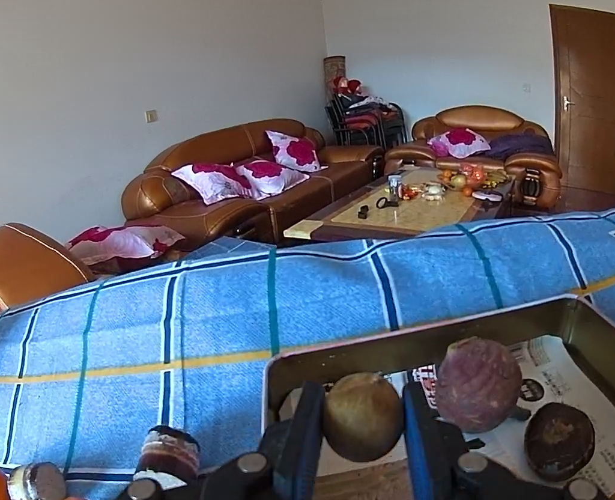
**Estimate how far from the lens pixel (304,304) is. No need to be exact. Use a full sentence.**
Pixel (304,304) is at a depth of 25 cm.

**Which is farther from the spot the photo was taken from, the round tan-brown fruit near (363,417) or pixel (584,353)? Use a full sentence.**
Of the round tan-brown fruit near (363,417) and pixel (584,353), the one sitting further away is pixel (584,353).

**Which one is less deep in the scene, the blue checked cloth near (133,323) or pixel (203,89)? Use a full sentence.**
When the blue checked cloth near (133,323) and pixel (203,89) are compared by distance to the camera, the closer is the blue checked cloth near (133,323).

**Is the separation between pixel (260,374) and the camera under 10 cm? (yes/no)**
no

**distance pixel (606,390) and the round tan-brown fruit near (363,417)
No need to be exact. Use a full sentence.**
A straight line from pixel (606,390) to the round tan-brown fruit near (363,417) would be 18 cm long.

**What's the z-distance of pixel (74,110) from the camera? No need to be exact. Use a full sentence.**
Looking through the camera, pixel (74,110) is about 190 cm away.

